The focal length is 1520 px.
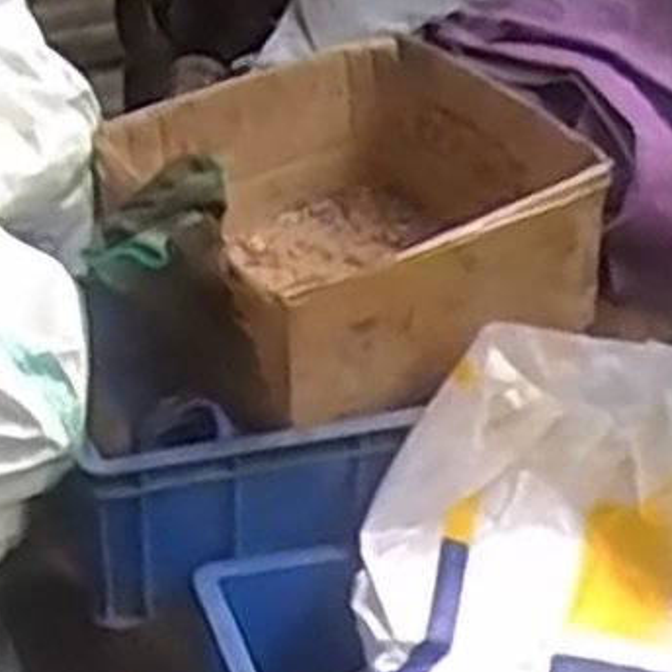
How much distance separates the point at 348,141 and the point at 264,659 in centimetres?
44.2

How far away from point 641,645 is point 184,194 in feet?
1.448

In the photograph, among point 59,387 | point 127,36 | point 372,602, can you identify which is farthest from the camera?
point 127,36

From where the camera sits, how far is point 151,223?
3.499 ft

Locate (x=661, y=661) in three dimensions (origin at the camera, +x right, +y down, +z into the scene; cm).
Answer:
(21.8, 21.8, 103.5)

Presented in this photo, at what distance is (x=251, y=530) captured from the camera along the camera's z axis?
1.090m

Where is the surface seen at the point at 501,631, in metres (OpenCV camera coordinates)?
(0.120, 0.214, 1.118)

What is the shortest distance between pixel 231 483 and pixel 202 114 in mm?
334

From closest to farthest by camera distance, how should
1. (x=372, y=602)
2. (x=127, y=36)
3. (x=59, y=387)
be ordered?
(x=59, y=387) < (x=372, y=602) < (x=127, y=36)

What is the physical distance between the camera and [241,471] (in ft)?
3.504

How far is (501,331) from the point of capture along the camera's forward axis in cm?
107.5

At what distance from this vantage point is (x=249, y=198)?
4.218ft

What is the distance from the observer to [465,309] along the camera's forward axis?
1100mm

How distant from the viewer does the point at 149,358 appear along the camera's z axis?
110.8 cm

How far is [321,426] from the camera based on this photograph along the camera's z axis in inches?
42.26

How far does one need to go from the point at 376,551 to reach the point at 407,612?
0.053m

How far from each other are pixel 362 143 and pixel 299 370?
0.311 m

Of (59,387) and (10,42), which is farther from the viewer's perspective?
(10,42)

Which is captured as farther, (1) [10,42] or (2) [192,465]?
(1) [10,42]

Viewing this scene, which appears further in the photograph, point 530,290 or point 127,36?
point 127,36

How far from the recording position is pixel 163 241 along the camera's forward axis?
3.497 feet

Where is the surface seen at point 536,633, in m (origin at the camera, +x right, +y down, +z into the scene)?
(0.144, 0.215, 1.113)

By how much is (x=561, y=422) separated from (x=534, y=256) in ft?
0.401
